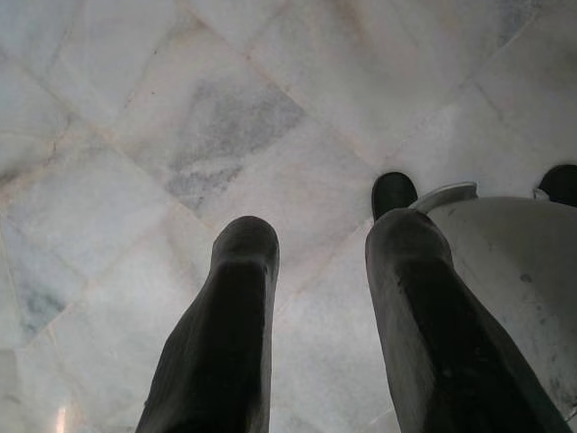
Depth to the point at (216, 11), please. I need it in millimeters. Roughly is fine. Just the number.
577
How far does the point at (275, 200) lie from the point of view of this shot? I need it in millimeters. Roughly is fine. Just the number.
605
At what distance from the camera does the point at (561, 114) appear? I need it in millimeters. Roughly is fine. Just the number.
524
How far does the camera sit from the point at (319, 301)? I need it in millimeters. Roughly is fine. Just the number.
616
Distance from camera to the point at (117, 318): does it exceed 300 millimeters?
yes
